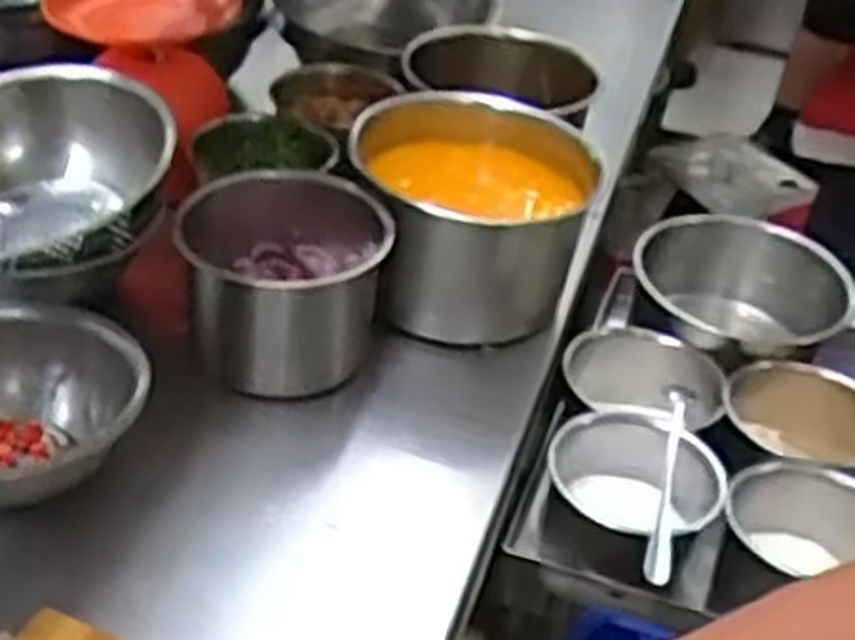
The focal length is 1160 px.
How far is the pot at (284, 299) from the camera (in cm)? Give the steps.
Edges: (284, 171), (284, 399)
True size ≈ 17.3 cm
Size in the image = 399 − 171 = 228 px
Distance = focal length × true size ÷ size in the image = 1160 × 17.3 ÷ 228 = 88.0 cm
